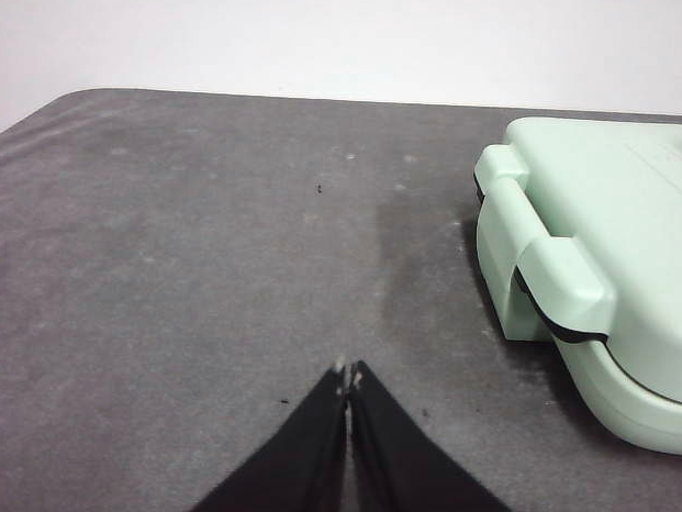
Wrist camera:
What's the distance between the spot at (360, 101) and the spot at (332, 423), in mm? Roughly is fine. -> Around 647 mm.
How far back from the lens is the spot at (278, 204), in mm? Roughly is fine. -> Around 435 mm.
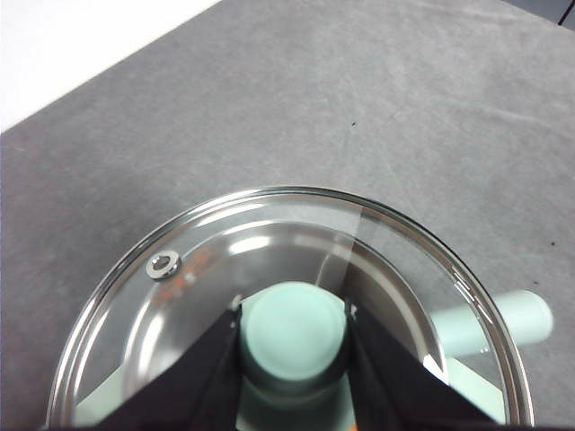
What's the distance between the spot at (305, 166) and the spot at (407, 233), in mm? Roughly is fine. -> Around 285 mm.
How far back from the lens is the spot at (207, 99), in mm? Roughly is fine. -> Around 491 mm.
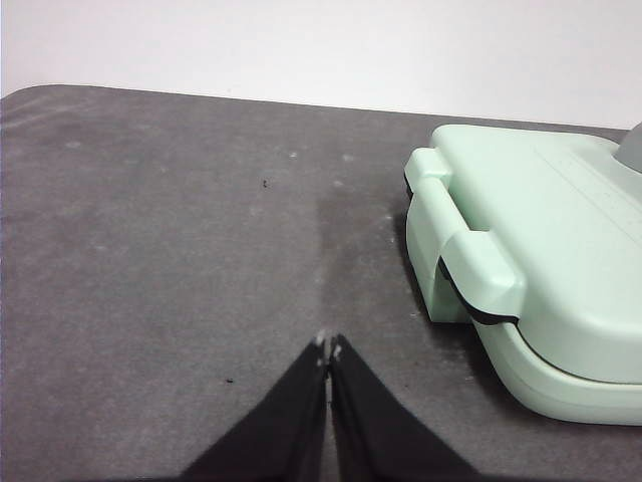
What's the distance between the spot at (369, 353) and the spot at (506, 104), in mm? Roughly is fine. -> Around 579 mm.
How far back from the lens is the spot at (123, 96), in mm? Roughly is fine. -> Around 645 mm.
